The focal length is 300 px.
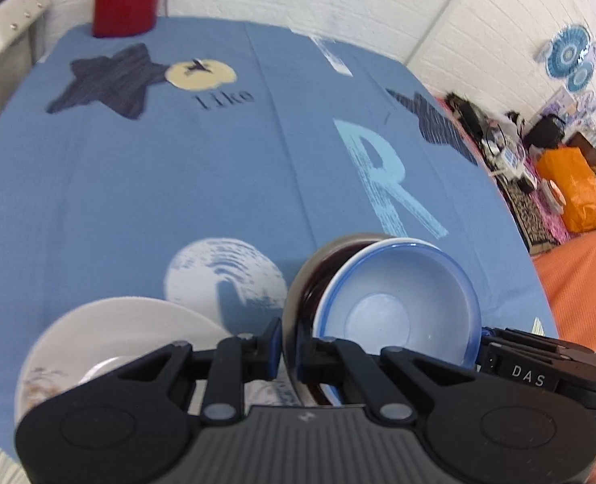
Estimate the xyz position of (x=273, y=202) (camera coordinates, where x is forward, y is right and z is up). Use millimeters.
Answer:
(303, -25, 40)

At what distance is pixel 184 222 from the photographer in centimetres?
25.9

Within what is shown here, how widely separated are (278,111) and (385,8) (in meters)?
0.516

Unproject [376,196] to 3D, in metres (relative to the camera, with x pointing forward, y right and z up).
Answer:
(0.362, 0.097, 0.057)

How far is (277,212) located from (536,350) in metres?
0.255

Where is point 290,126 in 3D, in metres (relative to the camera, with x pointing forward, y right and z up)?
(0.376, -0.010, 0.152)

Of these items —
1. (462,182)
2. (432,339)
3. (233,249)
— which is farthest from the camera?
(462,182)

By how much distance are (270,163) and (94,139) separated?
211 mm

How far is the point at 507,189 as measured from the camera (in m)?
0.736

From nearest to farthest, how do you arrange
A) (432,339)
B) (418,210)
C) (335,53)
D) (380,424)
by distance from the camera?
(380,424) → (432,339) → (418,210) → (335,53)

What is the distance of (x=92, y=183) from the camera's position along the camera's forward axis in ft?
0.799

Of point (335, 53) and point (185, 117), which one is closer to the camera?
point (185, 117)

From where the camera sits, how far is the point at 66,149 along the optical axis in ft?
0.814

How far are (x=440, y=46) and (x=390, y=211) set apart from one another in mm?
713

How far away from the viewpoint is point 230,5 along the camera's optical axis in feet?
1.642

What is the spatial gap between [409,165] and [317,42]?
0.402m

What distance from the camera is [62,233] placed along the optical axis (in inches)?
8.26

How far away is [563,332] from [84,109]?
46.38 inches

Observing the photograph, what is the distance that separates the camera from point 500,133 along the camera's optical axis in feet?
2.718

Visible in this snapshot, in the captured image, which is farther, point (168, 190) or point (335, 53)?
point (335, 53)

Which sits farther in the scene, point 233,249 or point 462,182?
point 462,182

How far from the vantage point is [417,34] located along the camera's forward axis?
0.648 m

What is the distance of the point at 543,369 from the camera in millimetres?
107
